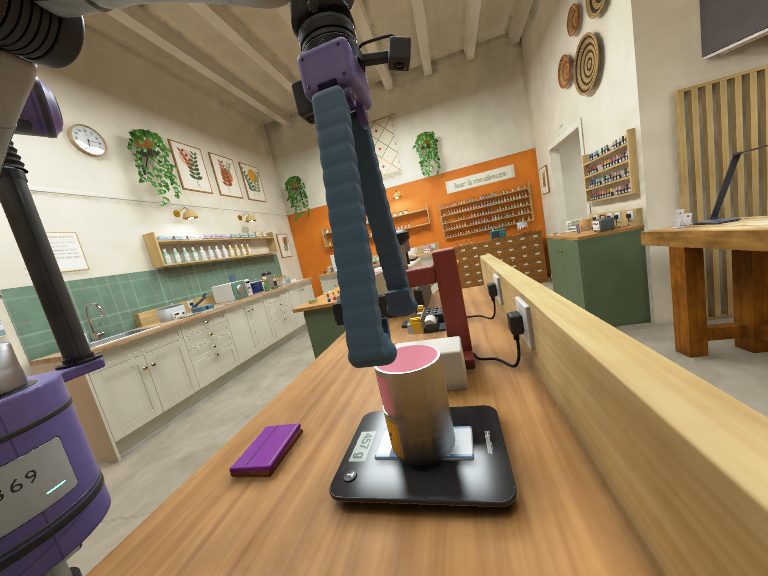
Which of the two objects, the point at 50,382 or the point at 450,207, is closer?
the point at 50,382

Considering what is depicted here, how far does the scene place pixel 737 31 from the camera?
2.002 meters

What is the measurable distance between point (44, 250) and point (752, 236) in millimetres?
2829

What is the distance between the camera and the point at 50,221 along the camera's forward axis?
2.511m

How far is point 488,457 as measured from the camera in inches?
13.58

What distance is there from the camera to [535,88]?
173.83 inches

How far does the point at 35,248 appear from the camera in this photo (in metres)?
0.690

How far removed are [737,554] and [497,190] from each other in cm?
568.5

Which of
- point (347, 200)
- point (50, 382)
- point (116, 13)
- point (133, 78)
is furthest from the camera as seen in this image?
point (133, 78)

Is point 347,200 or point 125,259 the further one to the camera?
point 125,259

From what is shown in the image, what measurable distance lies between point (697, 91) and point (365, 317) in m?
3.447

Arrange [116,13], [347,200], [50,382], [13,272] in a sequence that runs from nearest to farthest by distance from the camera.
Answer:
[347,200]
[50,382]
[13,272]
[116,13]

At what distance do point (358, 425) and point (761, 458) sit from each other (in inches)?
17.74

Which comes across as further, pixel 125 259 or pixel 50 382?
pixel 125 259

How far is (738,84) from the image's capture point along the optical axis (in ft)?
6.917

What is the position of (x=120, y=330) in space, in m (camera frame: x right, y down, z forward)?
(-2.683, 0.433, 2.873)

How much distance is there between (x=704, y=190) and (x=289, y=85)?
527.1 centimetres

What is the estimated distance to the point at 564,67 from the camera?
3.357 m

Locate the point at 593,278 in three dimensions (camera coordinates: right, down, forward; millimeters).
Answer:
(1972, -89, 2656)

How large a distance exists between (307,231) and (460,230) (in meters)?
3.227

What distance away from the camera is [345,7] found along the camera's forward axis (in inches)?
11.47

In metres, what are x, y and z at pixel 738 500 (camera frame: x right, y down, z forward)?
(0.172, 0.103, 0.137)

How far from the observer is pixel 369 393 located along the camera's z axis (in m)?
0.596
